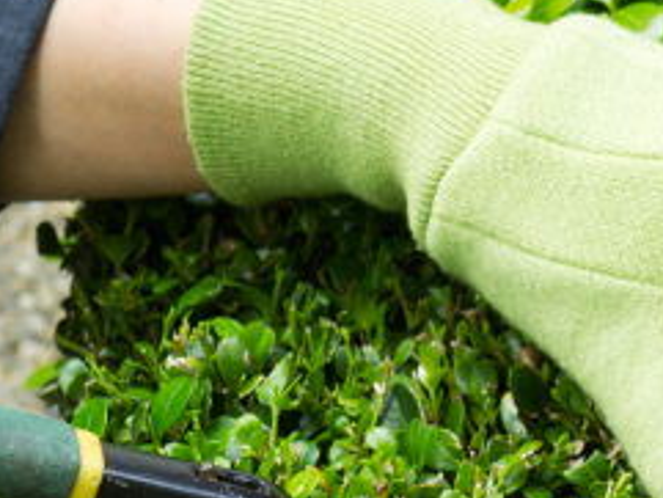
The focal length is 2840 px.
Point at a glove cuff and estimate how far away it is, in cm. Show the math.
Position in the image: (339, 81)
Opposite edges: (182, 83), (515, 70)
Size in pixels = √((515 - 182)² + (83 - 70)²) = 333 px
Physical size ≈ 8.0 cm
Distance = focal length × physical size / size in pixels = 2840 × 8.0 / 333 = 68.2 cm
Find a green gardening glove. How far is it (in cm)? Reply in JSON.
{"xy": [606, 191], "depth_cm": 65.7}
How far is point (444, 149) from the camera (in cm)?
66.6
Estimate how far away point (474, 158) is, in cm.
66.1
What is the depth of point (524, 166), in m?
0.661
